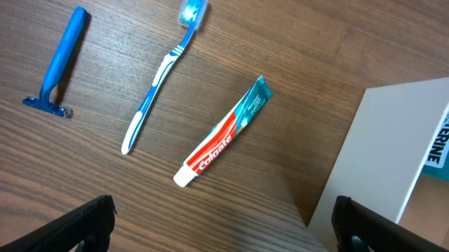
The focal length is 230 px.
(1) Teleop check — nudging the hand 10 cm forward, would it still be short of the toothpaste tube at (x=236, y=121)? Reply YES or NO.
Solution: YES.
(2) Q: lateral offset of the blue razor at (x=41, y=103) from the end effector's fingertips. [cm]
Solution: 18 cm left.
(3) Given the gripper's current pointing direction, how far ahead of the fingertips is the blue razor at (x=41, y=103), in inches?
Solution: 5 in.
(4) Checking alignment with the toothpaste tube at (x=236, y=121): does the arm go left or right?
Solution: Right.
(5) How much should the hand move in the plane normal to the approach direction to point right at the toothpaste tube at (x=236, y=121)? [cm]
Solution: 1 cm right; 3 cm down.
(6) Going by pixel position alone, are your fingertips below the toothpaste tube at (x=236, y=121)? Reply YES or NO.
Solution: YES.
